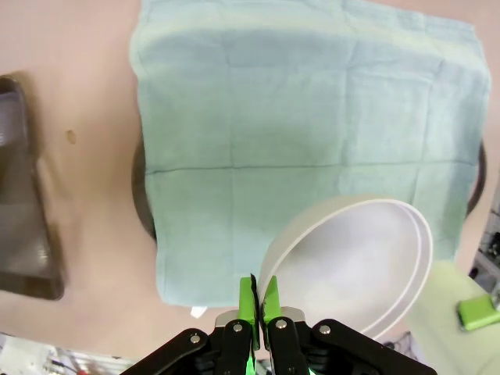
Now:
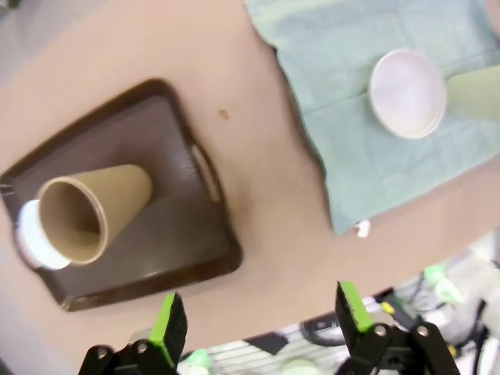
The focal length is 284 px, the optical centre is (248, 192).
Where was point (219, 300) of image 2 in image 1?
[49, 312]
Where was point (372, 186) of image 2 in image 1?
[217, 277]
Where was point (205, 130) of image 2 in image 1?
[50, 148]
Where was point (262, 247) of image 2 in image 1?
[89, 285]
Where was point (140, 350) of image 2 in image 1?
on the gripper
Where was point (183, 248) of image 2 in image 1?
[18, 256]
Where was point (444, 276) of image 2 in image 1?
hidden
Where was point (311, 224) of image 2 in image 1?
[141, 285]
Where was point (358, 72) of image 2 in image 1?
[248, 138]
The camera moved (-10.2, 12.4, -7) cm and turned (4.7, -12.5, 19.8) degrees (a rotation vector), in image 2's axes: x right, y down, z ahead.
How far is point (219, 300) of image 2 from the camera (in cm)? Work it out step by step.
Same point in image 1: (49, 312)
Lens distortion: too large to triangulate
Estimated depth ≈ 43.8 cm
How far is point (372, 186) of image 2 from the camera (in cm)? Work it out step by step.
Same point in image 1: (217, 277)
Lens distortion: too large to triangulate
Estimated depth ≈ 36.7 cm
